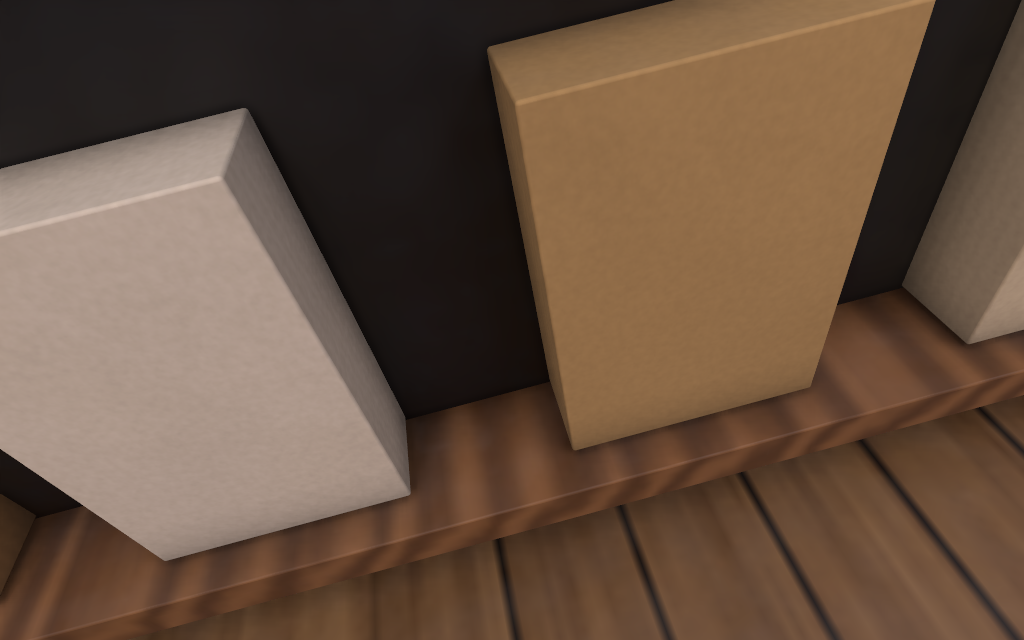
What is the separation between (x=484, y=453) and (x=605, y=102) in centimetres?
27.3

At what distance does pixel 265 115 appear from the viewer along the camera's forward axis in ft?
0.910

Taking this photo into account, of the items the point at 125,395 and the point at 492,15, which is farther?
the point at 125,395

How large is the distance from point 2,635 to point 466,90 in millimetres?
472

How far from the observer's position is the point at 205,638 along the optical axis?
1.954 ft

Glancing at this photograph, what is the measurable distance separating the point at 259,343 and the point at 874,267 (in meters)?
0.444

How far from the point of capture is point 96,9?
23.6 cm

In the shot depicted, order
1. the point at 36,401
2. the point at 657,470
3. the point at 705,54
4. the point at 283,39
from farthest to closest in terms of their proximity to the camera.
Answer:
the point at 657,470, the point at 36,401, the point at 283,39, the point at 705,54

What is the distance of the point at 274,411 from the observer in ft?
1.041

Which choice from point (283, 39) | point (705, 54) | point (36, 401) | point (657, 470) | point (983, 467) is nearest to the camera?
point (705, 54)

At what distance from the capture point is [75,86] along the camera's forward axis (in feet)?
0.830

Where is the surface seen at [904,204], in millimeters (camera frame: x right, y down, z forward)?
(280, -83, 402)

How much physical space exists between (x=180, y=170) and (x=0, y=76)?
3.81 inches

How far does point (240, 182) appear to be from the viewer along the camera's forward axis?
241 mm

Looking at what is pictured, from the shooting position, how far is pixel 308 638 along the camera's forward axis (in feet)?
1.896

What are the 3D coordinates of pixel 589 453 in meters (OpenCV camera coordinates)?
(0.056, 0.096, 0.405)

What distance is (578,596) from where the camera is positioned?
563mm

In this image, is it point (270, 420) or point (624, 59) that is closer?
point (624, 59)

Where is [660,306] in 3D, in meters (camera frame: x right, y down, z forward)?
(0.085, -0.008, 0.321)

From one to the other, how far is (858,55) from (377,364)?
32.8 cm

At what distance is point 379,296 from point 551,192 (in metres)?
0.157

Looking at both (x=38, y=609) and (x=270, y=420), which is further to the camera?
(x=38, y=609)

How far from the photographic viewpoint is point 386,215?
32.7cm
